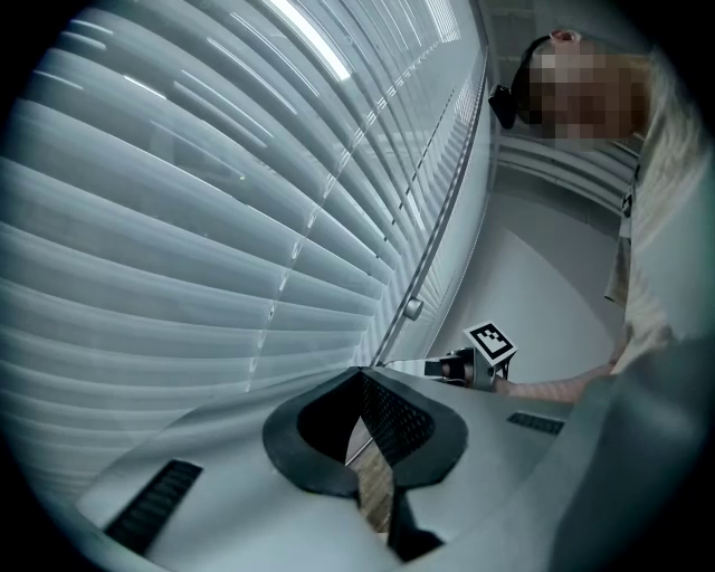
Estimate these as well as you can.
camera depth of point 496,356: 16.8cm
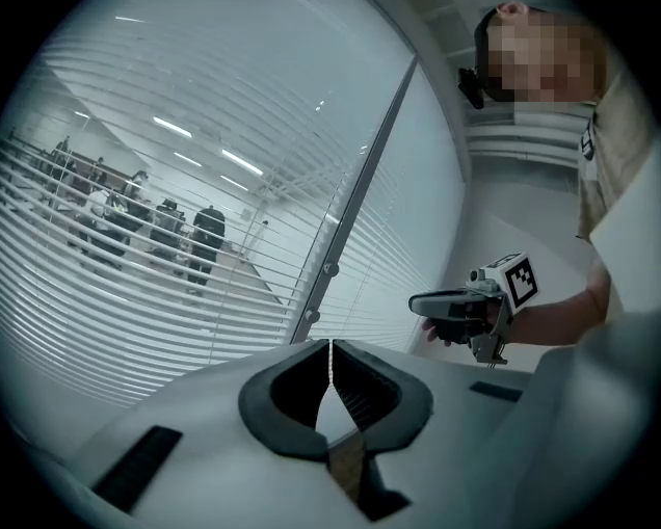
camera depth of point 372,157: 34.1cm
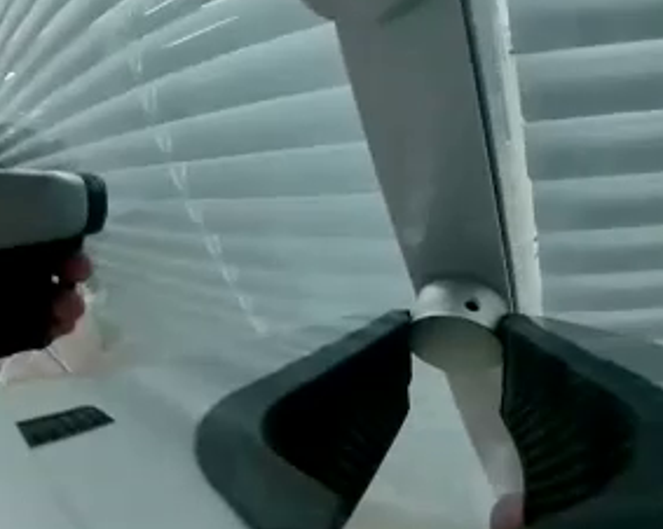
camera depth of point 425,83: 7.6cm
